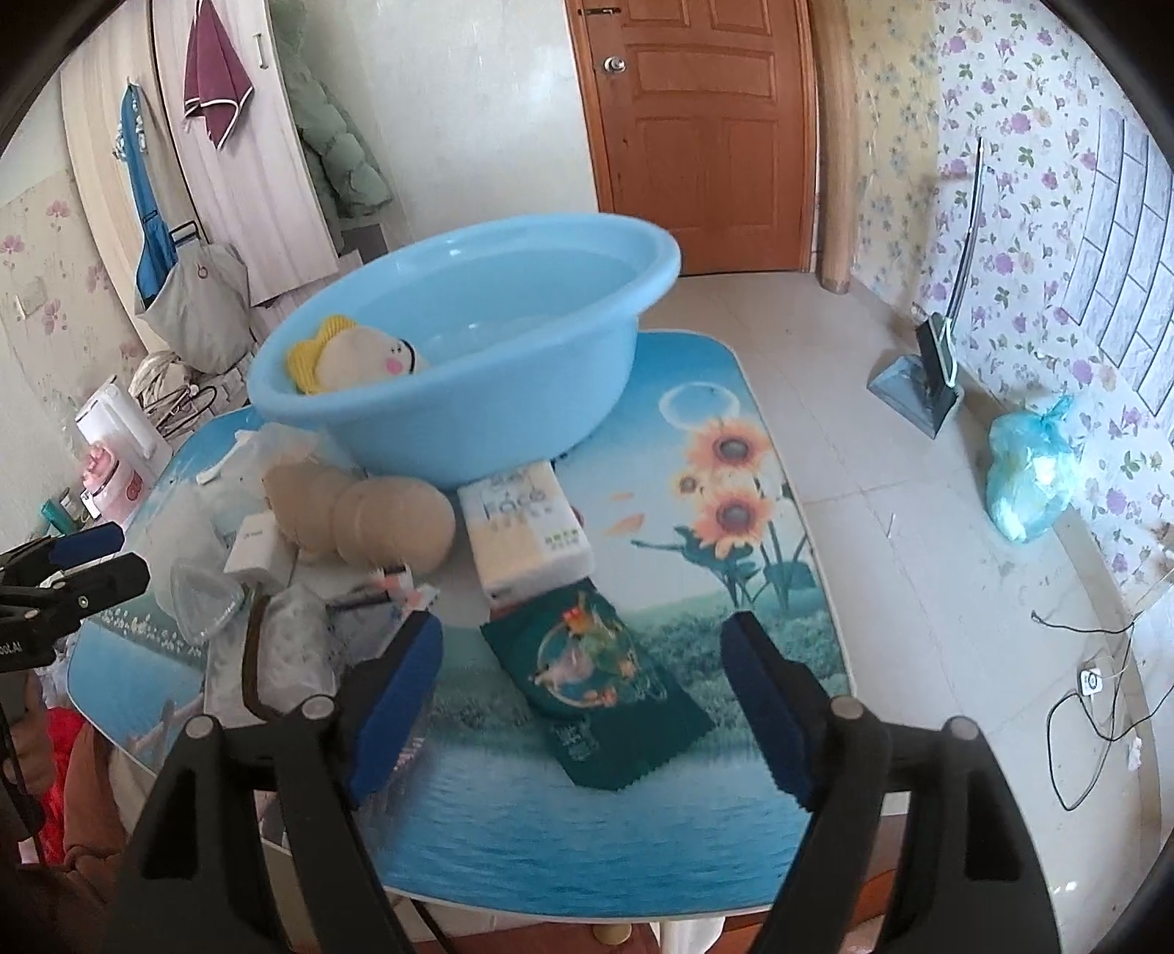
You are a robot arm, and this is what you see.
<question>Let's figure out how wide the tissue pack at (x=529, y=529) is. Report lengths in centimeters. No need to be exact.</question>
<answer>4 cm.</answer>
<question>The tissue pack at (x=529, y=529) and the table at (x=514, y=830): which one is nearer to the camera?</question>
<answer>The table.</answer>
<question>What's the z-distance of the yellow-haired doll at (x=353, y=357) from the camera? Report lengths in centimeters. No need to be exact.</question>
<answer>22 cm.</answer>
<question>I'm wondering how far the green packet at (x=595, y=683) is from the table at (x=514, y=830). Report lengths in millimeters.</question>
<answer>62 mm.</answer>
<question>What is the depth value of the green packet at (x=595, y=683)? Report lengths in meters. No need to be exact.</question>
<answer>0.15 m.</answer>
